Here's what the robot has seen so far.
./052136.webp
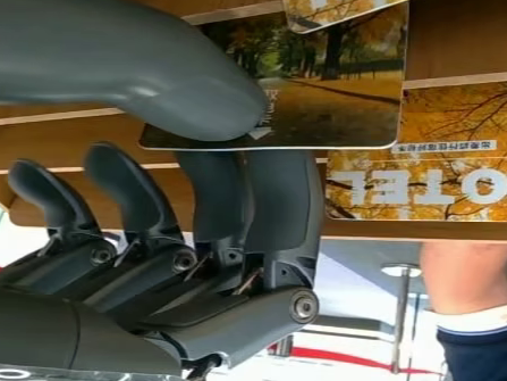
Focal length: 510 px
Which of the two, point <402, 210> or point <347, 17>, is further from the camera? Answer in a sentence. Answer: Of point <402, 210> and point <347, 17>, the one with the larger depth is point <402, 210>.
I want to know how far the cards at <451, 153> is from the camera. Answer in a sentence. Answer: The image puts the cards at <451, 153> at a depth of 15.7 centimeters.
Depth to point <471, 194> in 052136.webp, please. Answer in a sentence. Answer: The distance between the lens and point <471, 194> in 052136.webp is 15.4 centimeters.
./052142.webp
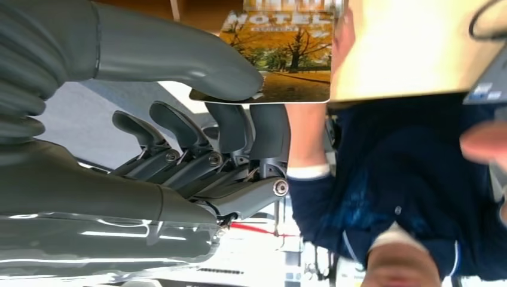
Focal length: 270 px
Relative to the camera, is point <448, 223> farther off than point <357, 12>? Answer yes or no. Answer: yes
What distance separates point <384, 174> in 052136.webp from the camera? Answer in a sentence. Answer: Point <384, 174> in 052136.webp lies at roughly 16.2 centimeters from the camera.
